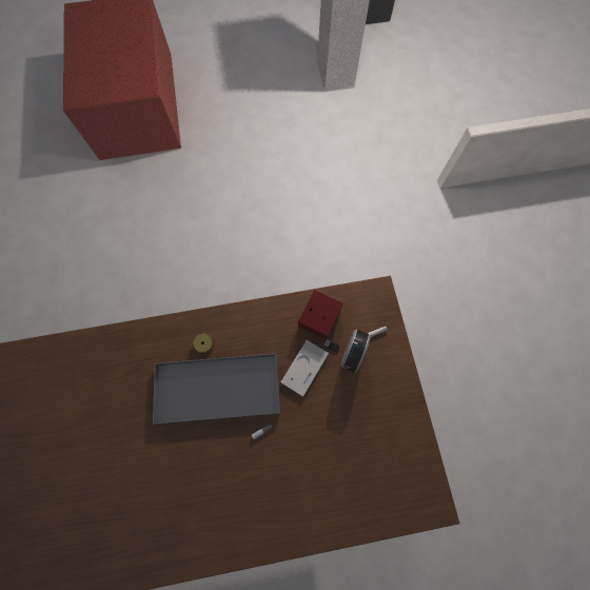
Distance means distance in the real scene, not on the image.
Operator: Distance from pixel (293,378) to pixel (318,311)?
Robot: About 15.2 centimetres.
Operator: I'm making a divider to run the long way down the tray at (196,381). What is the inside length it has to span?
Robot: About 25.3 centimetres.
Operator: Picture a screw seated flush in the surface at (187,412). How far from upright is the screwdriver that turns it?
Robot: About 0 deg.
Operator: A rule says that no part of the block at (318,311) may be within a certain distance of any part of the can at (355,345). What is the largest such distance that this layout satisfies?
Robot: About 4.4 centimetres.
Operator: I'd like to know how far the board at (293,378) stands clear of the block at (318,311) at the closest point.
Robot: About 2.1 centimetres.
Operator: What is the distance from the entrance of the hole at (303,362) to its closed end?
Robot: About 0.3 centimetres.
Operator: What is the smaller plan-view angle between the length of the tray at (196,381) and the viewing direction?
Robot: About 86 deg.
